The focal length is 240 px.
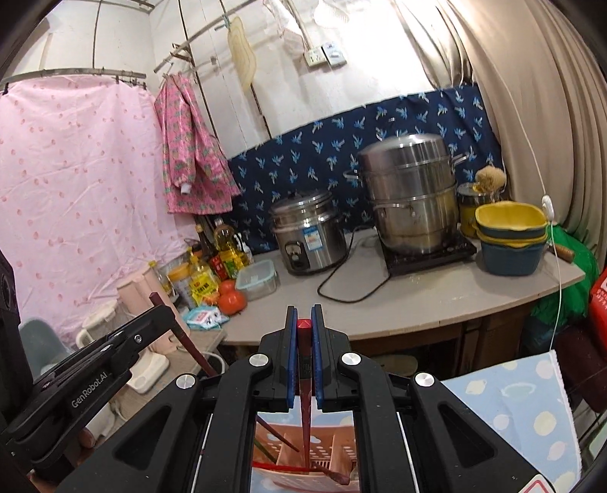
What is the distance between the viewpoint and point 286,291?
77.2 centimetres

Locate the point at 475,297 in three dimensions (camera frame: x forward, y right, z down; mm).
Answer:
(436, 400, 115)

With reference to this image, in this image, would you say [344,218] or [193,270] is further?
[344,218]

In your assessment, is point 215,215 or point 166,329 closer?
point 166,329

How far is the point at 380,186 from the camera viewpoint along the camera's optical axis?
0.593m

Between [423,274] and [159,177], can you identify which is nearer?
[423,274]

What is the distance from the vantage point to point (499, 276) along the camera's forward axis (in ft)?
1.492

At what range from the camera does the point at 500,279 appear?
1.456ft

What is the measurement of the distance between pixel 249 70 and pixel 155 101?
1.925 feet

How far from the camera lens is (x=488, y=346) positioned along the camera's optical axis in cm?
55.4

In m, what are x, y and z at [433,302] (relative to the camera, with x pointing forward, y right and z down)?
(0.486, 0.306, 0.129)

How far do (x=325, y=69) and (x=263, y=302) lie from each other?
1.024 m

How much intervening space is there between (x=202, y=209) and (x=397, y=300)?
90.4 cm

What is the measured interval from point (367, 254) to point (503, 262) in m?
0.487

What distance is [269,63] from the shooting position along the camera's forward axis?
890 mm

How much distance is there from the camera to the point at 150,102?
2.791 feet

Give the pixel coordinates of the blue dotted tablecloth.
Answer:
(525, 411)

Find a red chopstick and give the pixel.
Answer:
(305,411)

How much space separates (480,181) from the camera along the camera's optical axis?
23.33 inches

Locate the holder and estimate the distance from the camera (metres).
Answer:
(330,441), 0.210 metres
